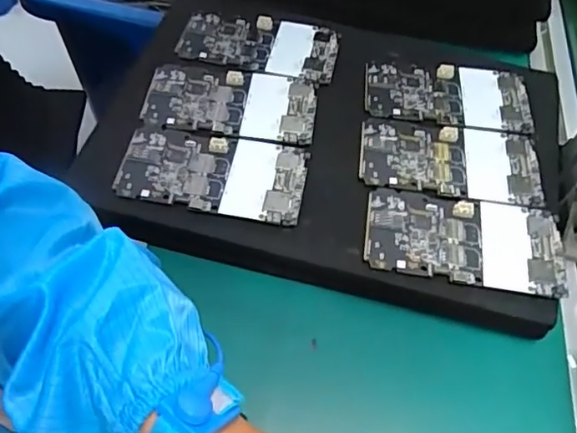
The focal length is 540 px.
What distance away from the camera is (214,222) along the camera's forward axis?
372 mm

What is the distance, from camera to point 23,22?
59.89 inches

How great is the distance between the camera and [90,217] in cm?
32.5

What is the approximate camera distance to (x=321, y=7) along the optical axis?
1.704 feet

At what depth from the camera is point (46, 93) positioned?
768mm

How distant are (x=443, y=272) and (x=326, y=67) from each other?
20.2cm

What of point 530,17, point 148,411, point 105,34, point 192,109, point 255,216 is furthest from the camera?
point 105,34

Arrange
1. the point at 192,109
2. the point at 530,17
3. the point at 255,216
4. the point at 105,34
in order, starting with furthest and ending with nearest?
the point at 105,34
the point at 530,17
the point at 192,109
the point at 255,216

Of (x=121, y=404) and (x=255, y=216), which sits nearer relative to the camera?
(x=121, y=404)

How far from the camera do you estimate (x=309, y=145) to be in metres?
0.41

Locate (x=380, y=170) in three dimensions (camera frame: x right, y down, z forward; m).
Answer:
(0.067, -0.033, 0.400)

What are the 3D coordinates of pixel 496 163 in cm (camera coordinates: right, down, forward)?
(15.5, -3.9, 41.1)

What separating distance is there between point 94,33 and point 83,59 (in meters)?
0.08

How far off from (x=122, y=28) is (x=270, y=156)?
35.4cm

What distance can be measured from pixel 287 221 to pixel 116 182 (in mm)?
124

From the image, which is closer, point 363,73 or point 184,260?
point 184,260

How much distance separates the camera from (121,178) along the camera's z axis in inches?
15.14

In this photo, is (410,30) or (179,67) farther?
(410,30)

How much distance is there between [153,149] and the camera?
40.1 cm

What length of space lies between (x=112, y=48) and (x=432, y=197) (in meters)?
0.48

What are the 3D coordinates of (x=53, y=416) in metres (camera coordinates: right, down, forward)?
(-0.112, 0.096, 0.254)

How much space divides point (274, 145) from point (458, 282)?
0.16m

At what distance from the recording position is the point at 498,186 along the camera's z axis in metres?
0.40
